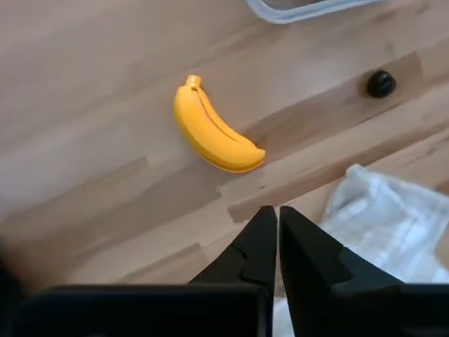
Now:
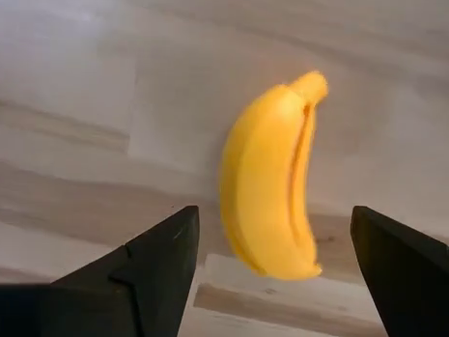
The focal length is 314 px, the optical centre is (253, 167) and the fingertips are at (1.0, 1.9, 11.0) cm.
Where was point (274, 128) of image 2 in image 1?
[188, 107]
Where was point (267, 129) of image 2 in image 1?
[186, 110]
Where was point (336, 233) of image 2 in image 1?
[263, 132]
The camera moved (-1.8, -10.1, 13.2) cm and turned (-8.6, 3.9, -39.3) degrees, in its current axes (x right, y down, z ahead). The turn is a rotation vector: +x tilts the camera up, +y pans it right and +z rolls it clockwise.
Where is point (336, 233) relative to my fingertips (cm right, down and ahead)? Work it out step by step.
Match in image 1: (263, 132)
Lens distortion: small
With the camera's turn undone = (263, 132) rotated by (8.6, -3.9, 39.3) degrees = (279, 95)
Parallax in y = 95 - 233 = -138 px
Pixels from centre = 95 - 167 = -72 px
Depth = (focal length * move down - pixels from centre * move ahead) / parallax = (314 * (-10.1) - (-72) * 13.2) / (-138) = (-3171.4 - (-950.4)) / (-138) = -2221 / (-138) = 16.1 cm
Right of the camera = (x - centre x) * depth / focal length = (336 - 253) * 16.1 / 314 = 4.3 cm
Down from the camera = (y - centre y) * depth / focal length = (233 - 167) * 16.1 / 314 = 3.4 cm
Offset = (right, down, depth) - fingertips = (4.3, 3.4, 16.1) - (1.0, 1.9, 11.0) = (3.3, 1.5, 5.1) cm
If I closed now, would that point be between the fingertips? no
